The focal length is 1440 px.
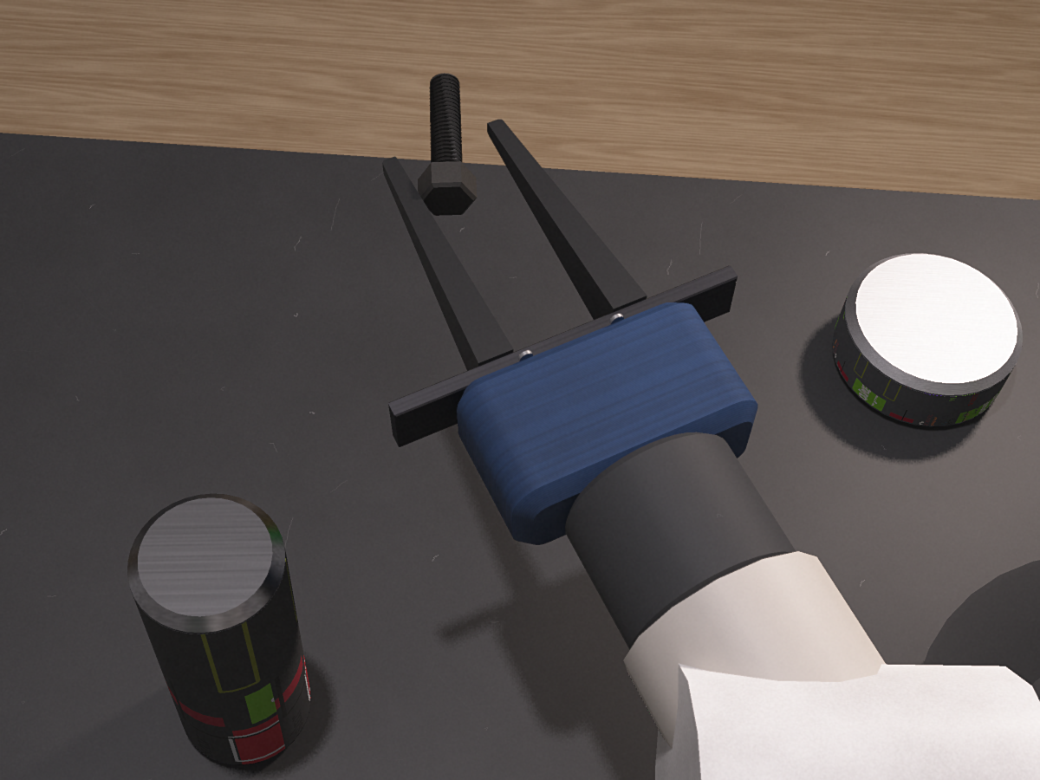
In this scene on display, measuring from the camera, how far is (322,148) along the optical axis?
1638 millimetres

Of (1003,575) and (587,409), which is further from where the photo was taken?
(1003,575)

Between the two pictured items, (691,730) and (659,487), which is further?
(659,487)

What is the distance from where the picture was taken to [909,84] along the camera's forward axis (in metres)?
1.746

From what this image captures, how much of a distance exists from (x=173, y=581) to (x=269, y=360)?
9.00 inches

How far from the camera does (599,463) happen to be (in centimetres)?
45.2

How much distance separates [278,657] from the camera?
1.710ft

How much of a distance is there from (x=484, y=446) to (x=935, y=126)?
1.385 m

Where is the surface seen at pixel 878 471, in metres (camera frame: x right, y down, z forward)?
(0.169, 0.038, 0.680)

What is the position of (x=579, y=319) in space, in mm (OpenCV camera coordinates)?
(30, -35, 721)

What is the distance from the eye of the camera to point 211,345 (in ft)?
2.299

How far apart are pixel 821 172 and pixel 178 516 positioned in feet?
4.212

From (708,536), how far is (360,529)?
0.257 meters

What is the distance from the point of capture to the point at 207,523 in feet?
1.625

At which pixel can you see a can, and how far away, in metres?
(223, 625), 0.478 metres

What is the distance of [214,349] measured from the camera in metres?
0.699

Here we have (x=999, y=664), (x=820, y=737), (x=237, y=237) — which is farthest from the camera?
(x=237, y=237)

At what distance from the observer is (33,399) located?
678 mm
